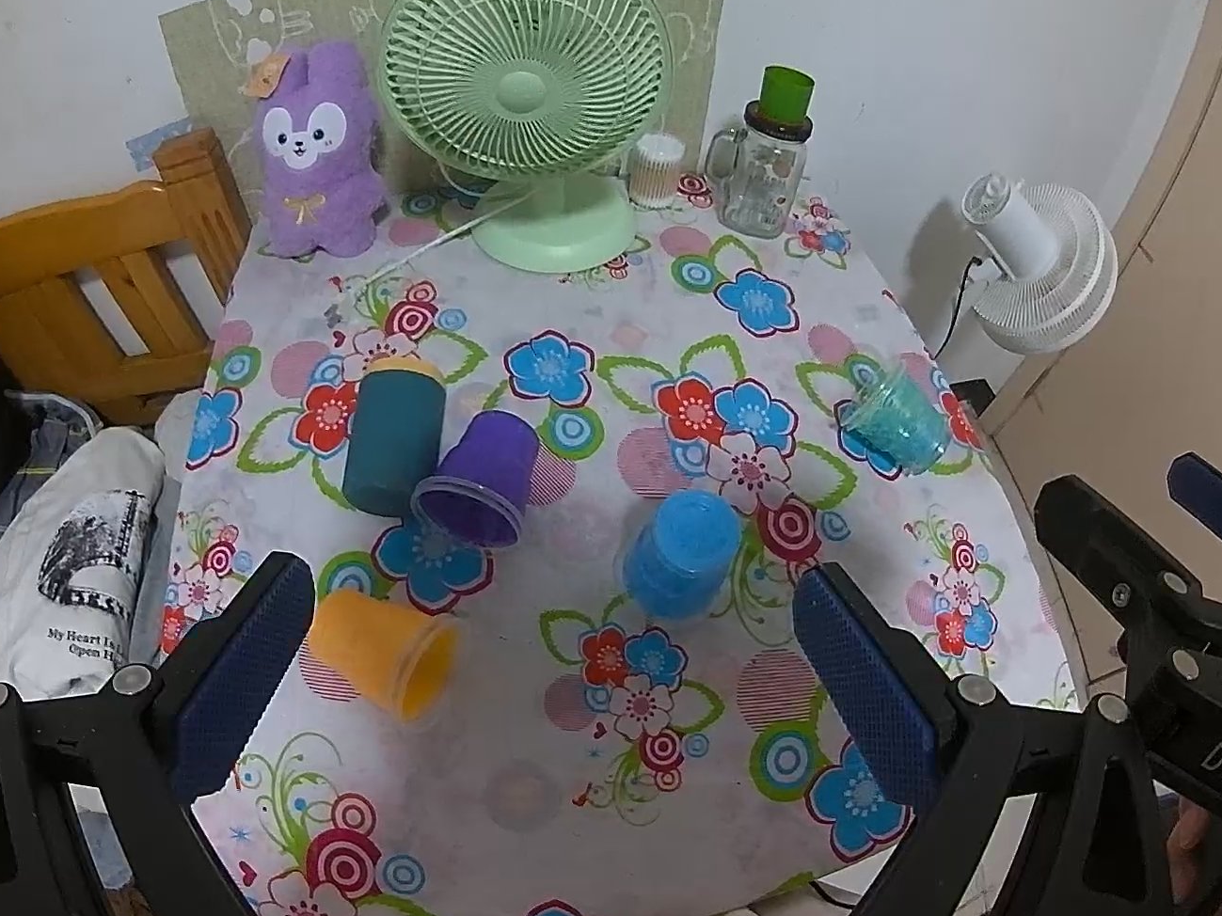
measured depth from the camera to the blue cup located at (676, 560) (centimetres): 31
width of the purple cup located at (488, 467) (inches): 2
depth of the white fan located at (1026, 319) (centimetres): 63
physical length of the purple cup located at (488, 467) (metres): 0.09
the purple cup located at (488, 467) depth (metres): 0.36
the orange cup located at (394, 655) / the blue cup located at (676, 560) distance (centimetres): 16
